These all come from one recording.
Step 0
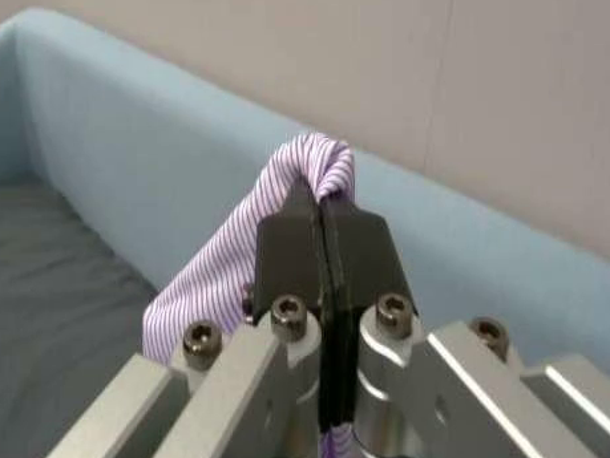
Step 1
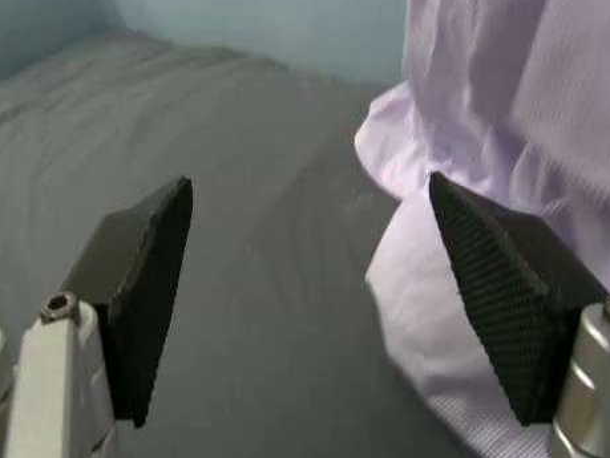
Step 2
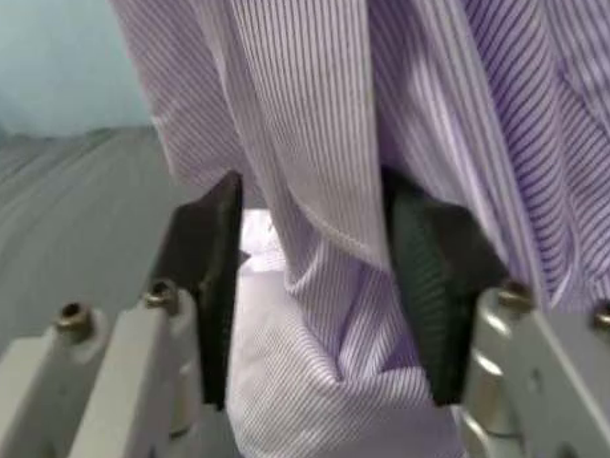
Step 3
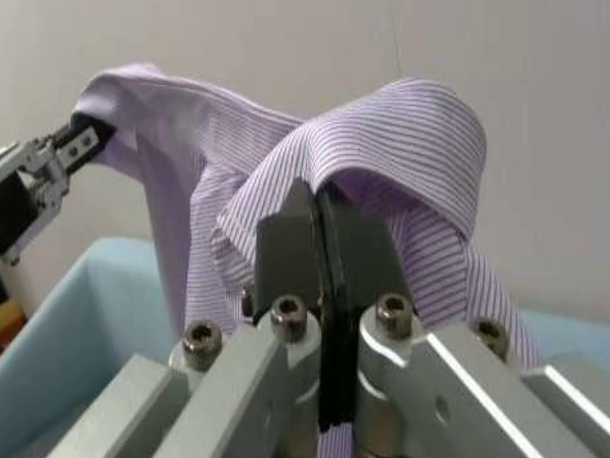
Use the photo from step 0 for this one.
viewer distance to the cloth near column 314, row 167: 0.14 m
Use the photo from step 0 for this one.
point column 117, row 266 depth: 1.02 m
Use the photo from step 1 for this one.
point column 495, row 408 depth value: 0.28 m
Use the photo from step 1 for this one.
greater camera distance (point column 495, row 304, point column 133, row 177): point column 133, row 177
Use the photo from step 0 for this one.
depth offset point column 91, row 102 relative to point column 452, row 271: 0.42 m
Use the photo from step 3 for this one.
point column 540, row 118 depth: 0.49 m
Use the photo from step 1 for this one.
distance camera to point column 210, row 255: 0.47 m
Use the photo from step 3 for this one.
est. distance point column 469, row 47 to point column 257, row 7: 0.34 m
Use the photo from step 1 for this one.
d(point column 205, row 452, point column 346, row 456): 0.11 m
